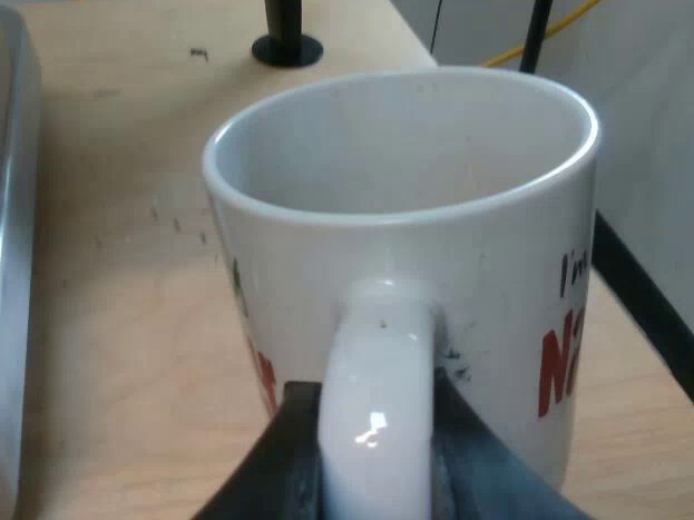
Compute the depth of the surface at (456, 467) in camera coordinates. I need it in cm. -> 7.9 cm
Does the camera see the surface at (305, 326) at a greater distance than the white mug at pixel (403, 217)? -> Yes
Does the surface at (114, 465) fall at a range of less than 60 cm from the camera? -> Yes
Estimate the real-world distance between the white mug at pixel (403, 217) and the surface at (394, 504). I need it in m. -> 0.045 m
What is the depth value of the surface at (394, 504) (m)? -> 0.087 m
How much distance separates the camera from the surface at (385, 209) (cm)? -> 18.5 cm
